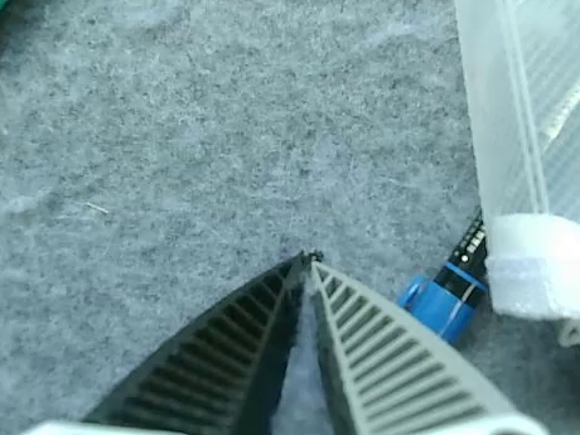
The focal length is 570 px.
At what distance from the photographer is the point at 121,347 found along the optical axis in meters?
0.14

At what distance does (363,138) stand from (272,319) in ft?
0.17

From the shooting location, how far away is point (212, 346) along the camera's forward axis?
4.01 inches

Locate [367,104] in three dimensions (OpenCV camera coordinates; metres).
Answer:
(0.019, -0.028, 0.138)

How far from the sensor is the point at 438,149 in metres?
0.13

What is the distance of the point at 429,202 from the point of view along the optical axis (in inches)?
5.29

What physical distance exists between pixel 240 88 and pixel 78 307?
6.7 cm

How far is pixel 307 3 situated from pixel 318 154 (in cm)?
3.8

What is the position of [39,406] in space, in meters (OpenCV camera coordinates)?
(-0.060, 0.045, 0.144)

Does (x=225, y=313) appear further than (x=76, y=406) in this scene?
No

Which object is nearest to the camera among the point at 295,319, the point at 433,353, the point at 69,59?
the point at 433,353

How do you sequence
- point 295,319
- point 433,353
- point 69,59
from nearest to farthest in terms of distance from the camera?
point 433,353
point 295,319
point 69,59

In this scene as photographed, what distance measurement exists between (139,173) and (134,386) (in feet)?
0.22

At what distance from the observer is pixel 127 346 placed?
0.468ft

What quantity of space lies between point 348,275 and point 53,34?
9.7 cm

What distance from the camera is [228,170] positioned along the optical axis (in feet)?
0.47

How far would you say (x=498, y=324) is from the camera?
130 mm

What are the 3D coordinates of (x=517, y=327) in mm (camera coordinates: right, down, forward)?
(52, 25, 129)

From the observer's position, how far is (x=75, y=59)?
148mm

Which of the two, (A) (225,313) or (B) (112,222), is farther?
(B) (112,222)

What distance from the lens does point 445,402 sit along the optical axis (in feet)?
0.28

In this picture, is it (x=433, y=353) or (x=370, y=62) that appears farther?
(x=370, y=62)

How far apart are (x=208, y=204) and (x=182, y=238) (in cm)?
1.1
